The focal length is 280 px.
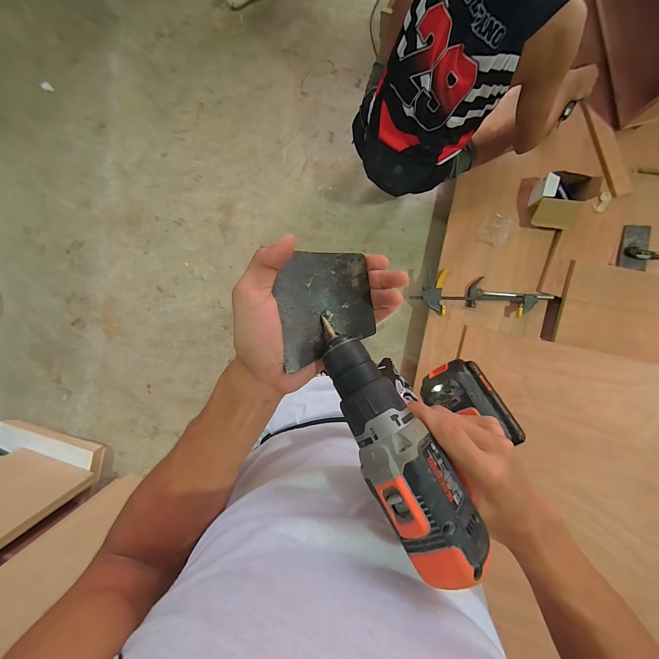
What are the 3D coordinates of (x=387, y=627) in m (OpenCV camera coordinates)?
(0.037, 0.186, 0.178)

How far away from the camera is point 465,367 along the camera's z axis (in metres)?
0.352

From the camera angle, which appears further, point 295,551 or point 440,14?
point 440,14

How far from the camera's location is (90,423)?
1526 millimetres

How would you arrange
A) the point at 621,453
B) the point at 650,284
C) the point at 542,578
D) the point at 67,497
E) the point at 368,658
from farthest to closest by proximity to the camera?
the point at 67,497
the point at 650,284
the point at 621,453
the point at 542,578
the point at 368,658

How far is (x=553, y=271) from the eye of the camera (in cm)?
115.3

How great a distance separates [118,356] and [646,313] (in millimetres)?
2348

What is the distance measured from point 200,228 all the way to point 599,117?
5.861ft

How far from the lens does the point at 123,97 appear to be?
1.474m

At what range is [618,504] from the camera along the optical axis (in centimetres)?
101.5

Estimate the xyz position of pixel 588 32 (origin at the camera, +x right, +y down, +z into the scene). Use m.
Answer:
(1.085, -1.241, 1.192)

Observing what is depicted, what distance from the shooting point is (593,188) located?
1.069m

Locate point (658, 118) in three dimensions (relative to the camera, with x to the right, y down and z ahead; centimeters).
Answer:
(131.3, -84.3, 113.7)

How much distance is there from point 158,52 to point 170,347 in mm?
1523

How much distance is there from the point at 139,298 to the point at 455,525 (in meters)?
1.697

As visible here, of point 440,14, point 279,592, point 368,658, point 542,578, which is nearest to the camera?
point 368,658

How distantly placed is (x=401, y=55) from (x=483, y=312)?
0.898m

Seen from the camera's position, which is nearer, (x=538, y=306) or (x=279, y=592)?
(x=279, y=592)

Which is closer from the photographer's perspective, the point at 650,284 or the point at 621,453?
the point at 621,453

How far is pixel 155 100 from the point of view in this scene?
145.0 centimetres

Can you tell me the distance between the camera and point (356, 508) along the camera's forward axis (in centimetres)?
25.8

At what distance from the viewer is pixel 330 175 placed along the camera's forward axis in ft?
4.458

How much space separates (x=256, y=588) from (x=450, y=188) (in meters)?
1.447
